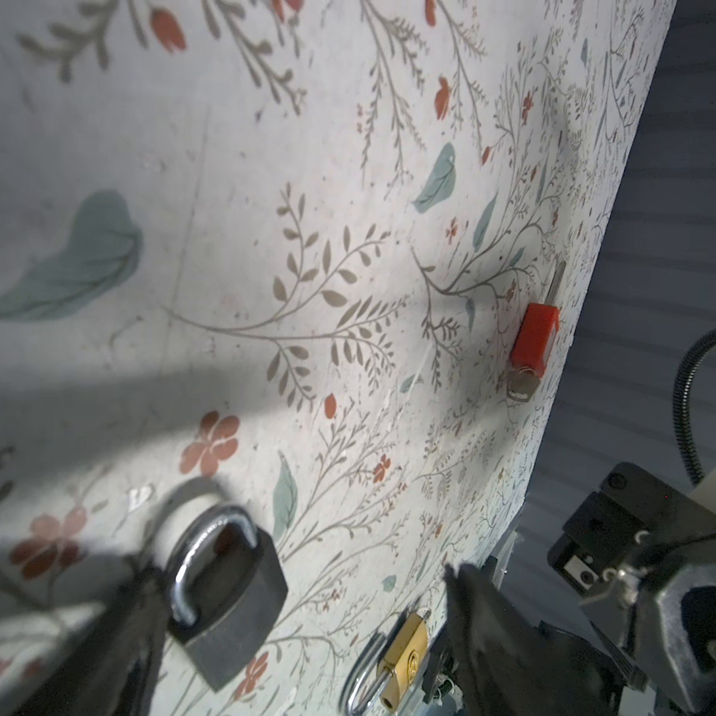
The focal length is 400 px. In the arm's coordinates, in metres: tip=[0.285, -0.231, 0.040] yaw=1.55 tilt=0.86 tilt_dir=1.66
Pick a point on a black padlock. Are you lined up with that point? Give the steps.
Black padlock: at (224, 595)
Spot straight below the gripper: (238, 540)
Error right in the picture ≈ -0.010 m
Error up in the picture ≈ -0.006 m
Picture right, in the arm's axes = (cos(yaw), sin(yaw)) = (cos(1.55), sin(1.55)) = (0.021, 1.000)
Picture up, in the arm's axes = (-sin(yaw), cos(yaw)) = (-1.000, 0.021)
Move = error right × picture right + error up × picture up = -0.010 × (0.021, 1.000) + (-0.006) × (-1.000, 0.021) = (0.006, -0.010) m
New position = tip + move = (0.285, -0.231) + (0.006, -0.010) = (0.291, -0.241) m
Distance to move = √(0.006² + (-0.010)²) = 0.012 m
Lined up (within 0.02 m)? 0.012 < 0.02, so yes
